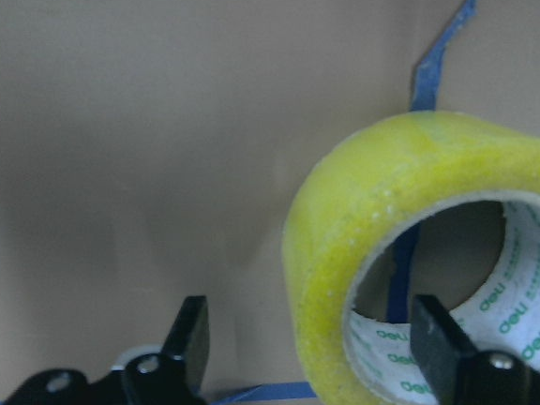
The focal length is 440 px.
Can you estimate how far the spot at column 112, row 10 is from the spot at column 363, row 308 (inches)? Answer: 5.8 in
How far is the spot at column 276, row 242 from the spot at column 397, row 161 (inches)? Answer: 2.6 in
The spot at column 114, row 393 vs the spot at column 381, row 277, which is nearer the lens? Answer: the spot at column 114, row 393
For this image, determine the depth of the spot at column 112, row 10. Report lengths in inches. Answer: 5.7 in
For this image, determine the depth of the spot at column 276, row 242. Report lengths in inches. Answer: 6.9 in
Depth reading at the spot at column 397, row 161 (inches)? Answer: 4.9 in
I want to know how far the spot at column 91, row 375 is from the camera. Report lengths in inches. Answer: 7.7 in
